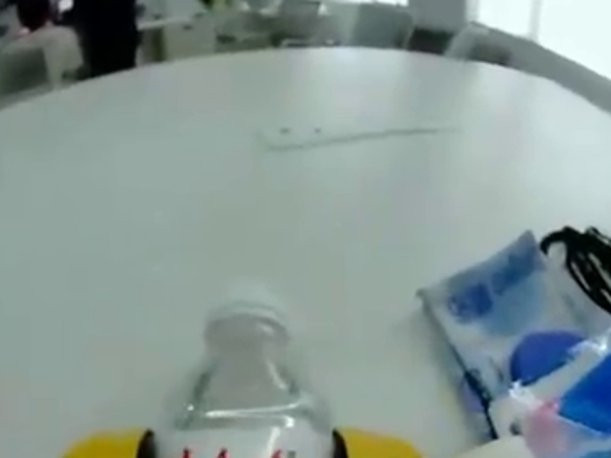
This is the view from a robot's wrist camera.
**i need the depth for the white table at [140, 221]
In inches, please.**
9.3 inches

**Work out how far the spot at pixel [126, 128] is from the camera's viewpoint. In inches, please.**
15.5 inches

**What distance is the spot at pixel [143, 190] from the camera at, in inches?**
10.6 inches

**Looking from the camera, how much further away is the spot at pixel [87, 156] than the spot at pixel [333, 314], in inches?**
5.8 inches

